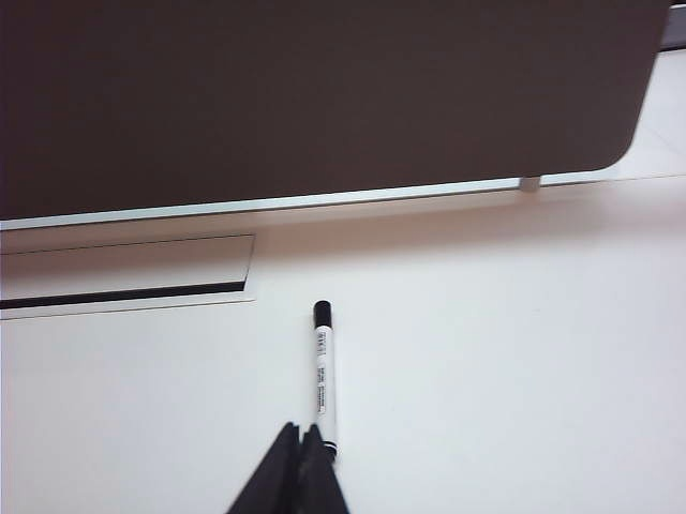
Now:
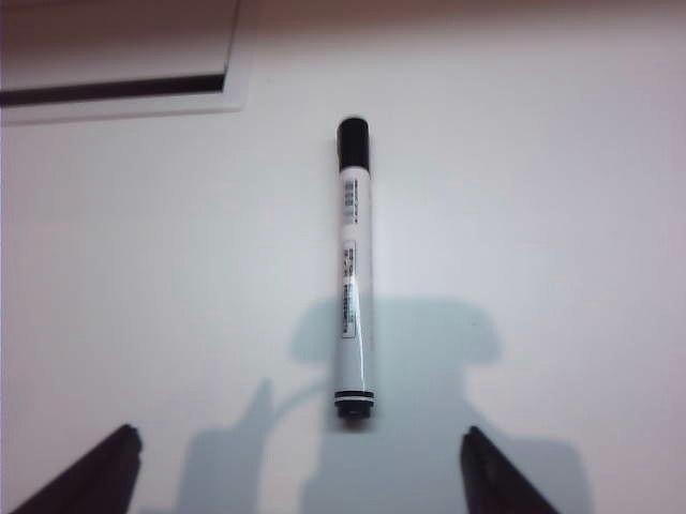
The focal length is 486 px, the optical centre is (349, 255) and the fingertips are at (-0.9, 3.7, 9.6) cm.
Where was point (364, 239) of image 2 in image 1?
[330, 363]
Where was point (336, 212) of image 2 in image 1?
[313, 350]
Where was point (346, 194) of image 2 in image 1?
[319, 340]
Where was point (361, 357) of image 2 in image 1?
[329, 423]
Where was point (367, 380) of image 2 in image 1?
[332, 437]
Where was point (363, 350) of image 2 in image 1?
[330, 421]
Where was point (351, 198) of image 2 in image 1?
[322, 341]
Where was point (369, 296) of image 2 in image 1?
[333, 393]
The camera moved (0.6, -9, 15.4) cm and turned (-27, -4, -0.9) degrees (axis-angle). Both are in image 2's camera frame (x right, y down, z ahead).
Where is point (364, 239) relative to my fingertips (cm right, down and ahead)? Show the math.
Match in image 1: (330, 363)
Lens distortion: small
With the camera's turn undone = (330, 363) rotated by (27, 4, 0.9) degrees = (365, 129)
Parallax in y = 129 - 239 = -110 px
Pixels from centre = 129 - 255 = -126 px
Depth = (focal length × move down - pixels from centre × move ahead) / parallax = (486 × (-9) - (-126) × 15.4) / (-110) = (-4374 - (-1940.4)) / (-110) = -2433.6 / (-110) = 22.1 cm
Right of the camera = (x - centre x) × depth / focal length = (364 - 349) × 22.1 / 486 = 0.7 cm
Down from the camera = (y - centre y) × depth / focal length = (239 - 255) × 22.1 / 486 = -0.7 cm
Offset = (right, down, depth) - fingertips = (0.7, -0.7, 22.1) - (-0.9, 3.7, 9.6) = (1.6, -4.4, 12.5) cm
Would the fingertips close on that exact spot? no
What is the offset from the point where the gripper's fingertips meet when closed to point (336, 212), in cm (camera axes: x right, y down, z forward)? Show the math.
Match in image 1: (313, 350)
Lens distortion: small
With the camera's turn undone = (313, 350) rotated by (27, 4, 0.9) degrees = (348, 116)
Parallax in y = 116 - 212 = -96 px
Pixels from centre = 116 - 255 = -139 px
Depth = (focal length × move down - pixels from centre × move ahead) / parallax = (486 × (-9) - (-139) × 15.4) / (-96) = (-4374 - (-2140.6)) / (-96) = -2233.4 / (-96) = 23.3 cm
Right of the camera = (x - centre x) × depth / focal length = (336 - 349) × 23.3 / 486 = -0.6 cm
Down from the camera = (y - centre y) × depth / focal length = (212 - 255) × 23.3 / 486 = -2.1 cm
Offset = (right, down, depth) - fingertips = (-0.6, -2.1, 23.3) - (-0.9, 3.7, 9.6) = (0.3, -5.8, 13.7) cm
Would the fingertips close on that exact spot? no
